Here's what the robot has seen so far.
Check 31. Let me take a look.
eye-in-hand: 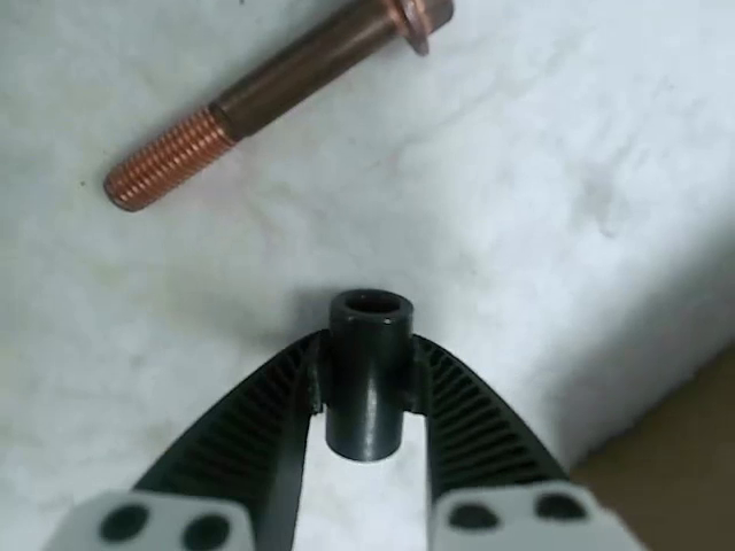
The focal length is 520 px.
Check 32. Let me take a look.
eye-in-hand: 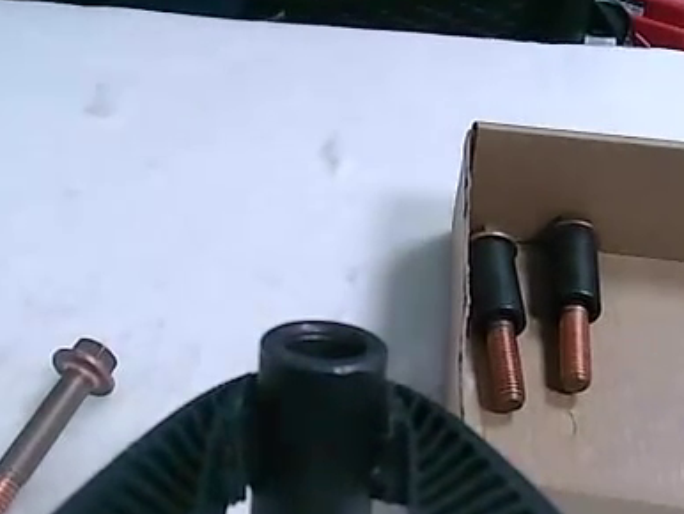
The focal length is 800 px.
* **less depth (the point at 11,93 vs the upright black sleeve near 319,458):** The upright black sleeve near 319,458.
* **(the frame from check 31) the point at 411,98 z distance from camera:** 105 millimetres.
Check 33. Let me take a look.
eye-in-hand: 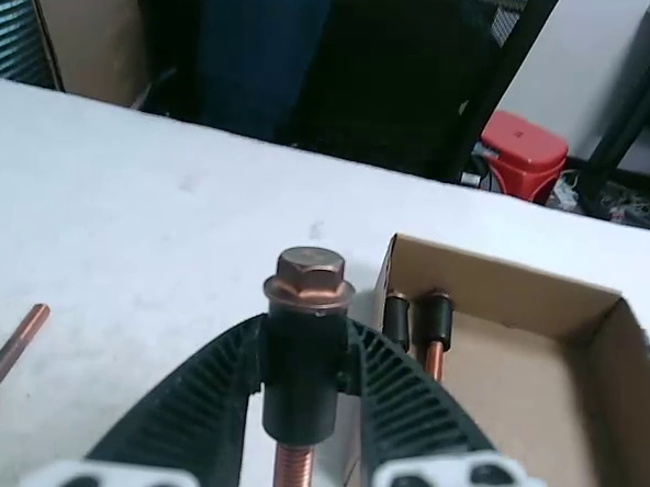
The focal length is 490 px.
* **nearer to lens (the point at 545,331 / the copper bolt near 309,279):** The copper bolt near 309,279.
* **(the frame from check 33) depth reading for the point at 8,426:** 245 millimetres.
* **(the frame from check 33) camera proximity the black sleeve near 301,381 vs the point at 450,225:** The black sleeve near 301,381.
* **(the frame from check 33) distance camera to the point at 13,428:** 244 millimetres.
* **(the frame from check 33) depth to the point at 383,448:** 84 millimetres.
